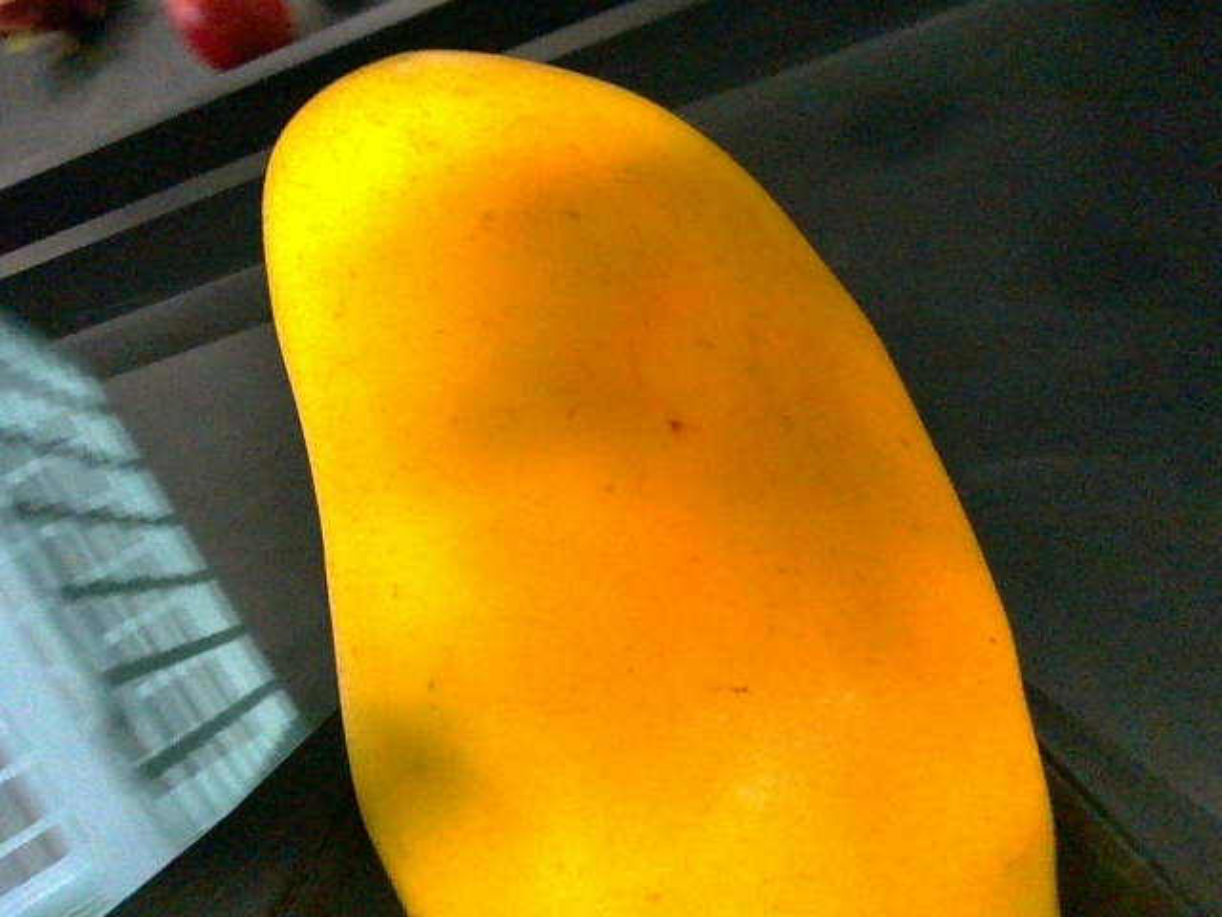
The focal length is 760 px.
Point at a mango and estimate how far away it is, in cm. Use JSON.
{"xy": [631, 535], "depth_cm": 6.2}
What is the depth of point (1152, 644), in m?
0.318
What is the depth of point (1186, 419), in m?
0.346
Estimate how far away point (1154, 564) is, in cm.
32.8
